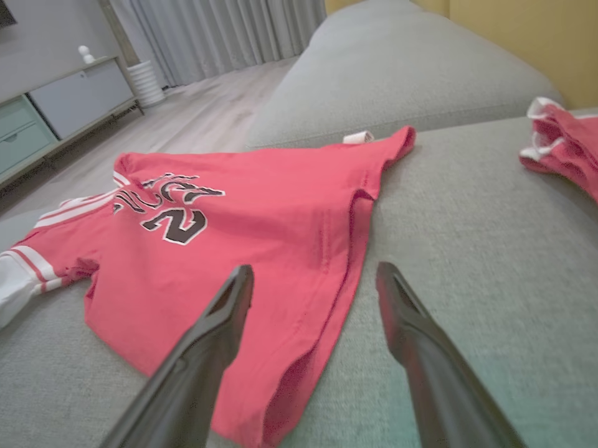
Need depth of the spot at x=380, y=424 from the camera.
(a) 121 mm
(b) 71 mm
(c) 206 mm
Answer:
(a) 121 mm
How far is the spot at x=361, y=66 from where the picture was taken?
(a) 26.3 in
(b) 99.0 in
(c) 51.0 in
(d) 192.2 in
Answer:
(a) 26.3 in
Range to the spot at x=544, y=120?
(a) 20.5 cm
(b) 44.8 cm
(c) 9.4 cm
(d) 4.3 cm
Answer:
(a) 20.5 cm
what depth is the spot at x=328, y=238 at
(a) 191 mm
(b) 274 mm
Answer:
(a) 191 mm
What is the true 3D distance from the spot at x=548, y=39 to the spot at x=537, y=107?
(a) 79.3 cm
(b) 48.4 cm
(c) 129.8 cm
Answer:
(b) 48.4 cm
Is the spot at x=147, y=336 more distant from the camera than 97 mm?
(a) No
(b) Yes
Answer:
(b) Yes
